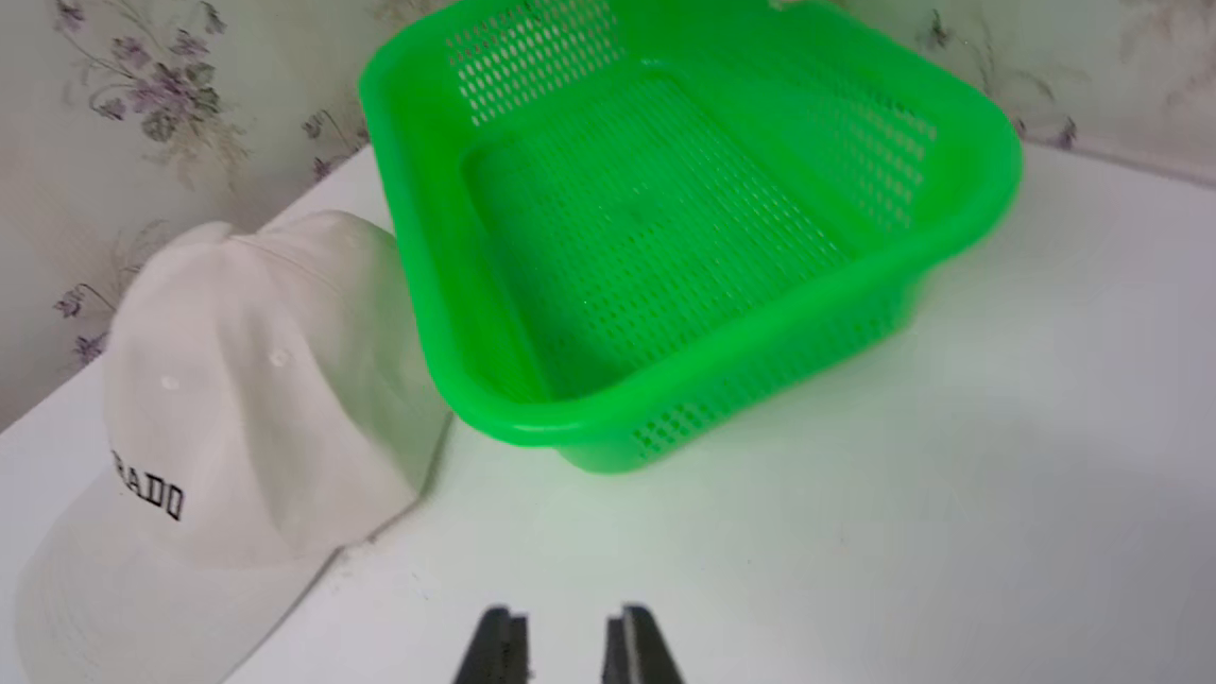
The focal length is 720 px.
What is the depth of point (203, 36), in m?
0.563
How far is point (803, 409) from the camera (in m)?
0.343
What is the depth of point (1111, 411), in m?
0.305
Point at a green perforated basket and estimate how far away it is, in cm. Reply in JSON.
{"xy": [682, 172], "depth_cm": 47.0}
